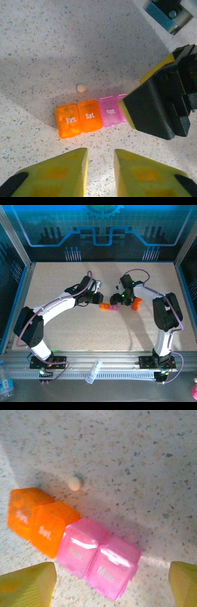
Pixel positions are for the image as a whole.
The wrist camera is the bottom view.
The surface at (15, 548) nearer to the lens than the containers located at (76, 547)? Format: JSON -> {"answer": false}
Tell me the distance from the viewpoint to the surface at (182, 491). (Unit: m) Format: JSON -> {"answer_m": 0.098}
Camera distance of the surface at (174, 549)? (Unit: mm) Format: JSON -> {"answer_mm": 108}
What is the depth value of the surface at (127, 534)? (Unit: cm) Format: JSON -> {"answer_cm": 12.2}
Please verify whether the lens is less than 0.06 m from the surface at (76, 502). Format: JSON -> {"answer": false}
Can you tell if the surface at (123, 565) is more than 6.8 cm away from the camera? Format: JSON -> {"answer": true}
